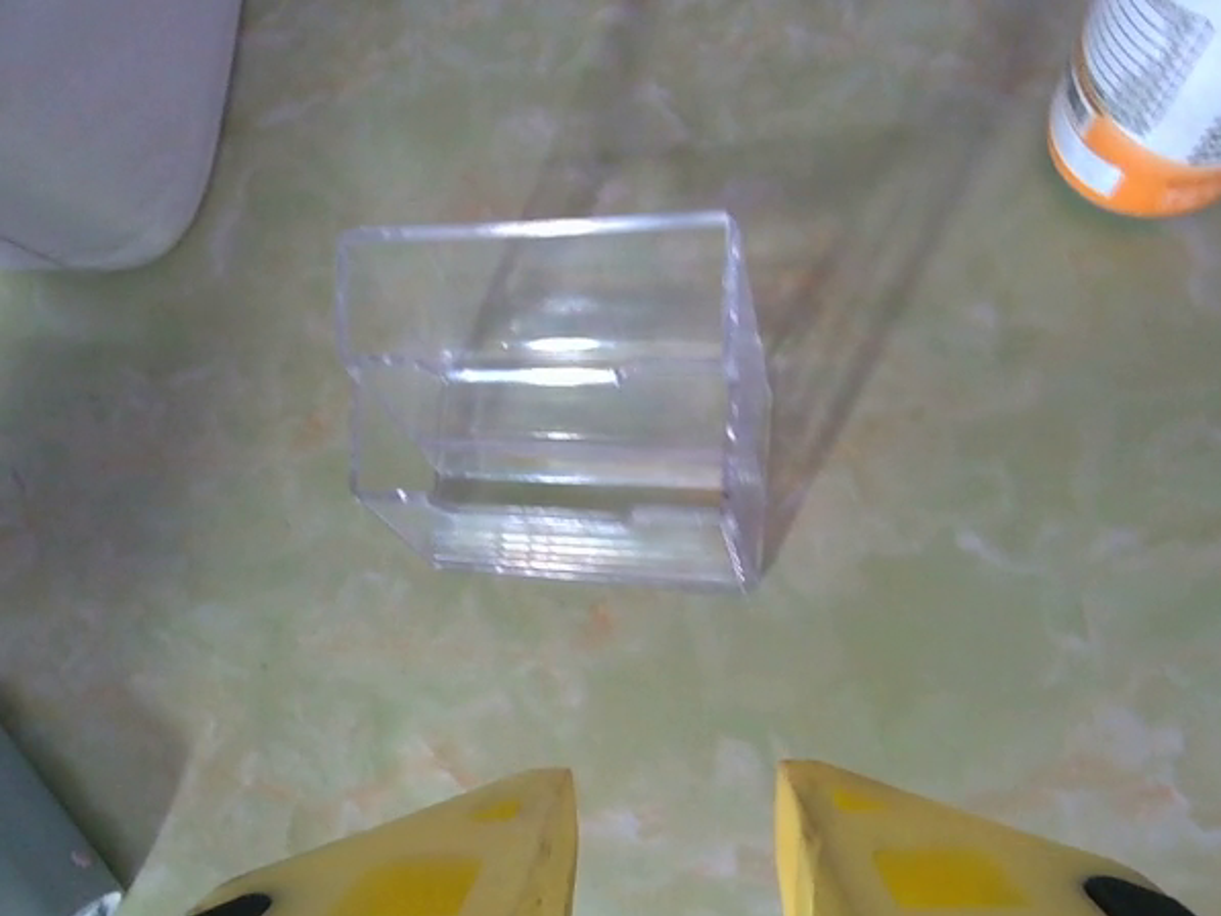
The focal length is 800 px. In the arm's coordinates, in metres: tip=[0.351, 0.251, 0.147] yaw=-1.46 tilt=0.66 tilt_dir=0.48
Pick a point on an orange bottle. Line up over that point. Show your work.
Orange bottle: pixel (1179, 90)
Where the gripper would land: (805, 702)
Gap right in the image ≈ 0.089 m
Gap up in the image ≈ 0.126 m
Image right, in the arm's axes = (cos(yaw), sin(yaw)) = (cos(-1.46), sin(-1.46)) = (0.111, -0.994)
Image up, in the arm's axes = (-sin(yaw), cos(yaw)) = (0.994, 0.111)
Move = gap right · image right + gap up · image up = 0.089 · (0.111, -0.994) + 0.126 · (0.994, 0.111) = (0.135, -0.074) m
New position = tip + move = (0.351, 0.251) + (0.135, -0.074) = (0.486, 0.177) m
Length of the move = √(0.135² + (-0.074)²) = 0.154 m
Lined up already (within 0.02 m)? 0.154 ≥ 0.02, so no
